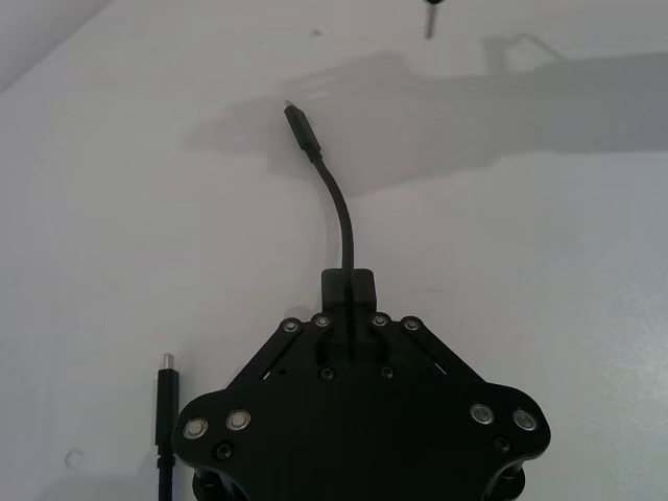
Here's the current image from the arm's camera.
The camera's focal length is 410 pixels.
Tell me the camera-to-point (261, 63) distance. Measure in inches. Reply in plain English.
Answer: About 12.5 inches.
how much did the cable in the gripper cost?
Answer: can't tell from the photo
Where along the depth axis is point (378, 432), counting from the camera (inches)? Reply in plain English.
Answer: Roughly 3.9 inches.
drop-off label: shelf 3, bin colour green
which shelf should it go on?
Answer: it should go on shelf 3.
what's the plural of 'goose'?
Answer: geese
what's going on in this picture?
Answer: a black robot gripper is holding a short length of black cable with a connector on its end over a white surface, with another connector off to the left.
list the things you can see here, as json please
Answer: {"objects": ["black robot gripper", "black cable with a connector held in the gripper", "second black connector", "white surface", "shadow"]}
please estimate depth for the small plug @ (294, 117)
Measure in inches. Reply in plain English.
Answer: I'd say 10.3 inches.
